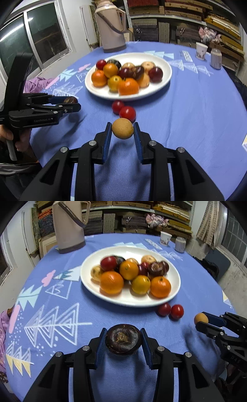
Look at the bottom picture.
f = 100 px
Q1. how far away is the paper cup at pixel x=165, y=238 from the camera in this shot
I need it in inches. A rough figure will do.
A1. 16

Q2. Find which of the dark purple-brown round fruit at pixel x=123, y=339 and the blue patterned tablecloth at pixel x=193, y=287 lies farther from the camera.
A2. blue patterned tablecloth

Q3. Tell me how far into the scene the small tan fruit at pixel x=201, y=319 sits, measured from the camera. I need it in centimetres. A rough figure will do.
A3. 12

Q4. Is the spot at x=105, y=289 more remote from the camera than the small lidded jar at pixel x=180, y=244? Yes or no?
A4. No

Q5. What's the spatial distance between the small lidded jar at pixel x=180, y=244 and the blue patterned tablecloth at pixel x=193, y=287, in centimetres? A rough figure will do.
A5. 34

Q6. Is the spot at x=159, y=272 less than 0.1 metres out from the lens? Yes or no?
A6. No

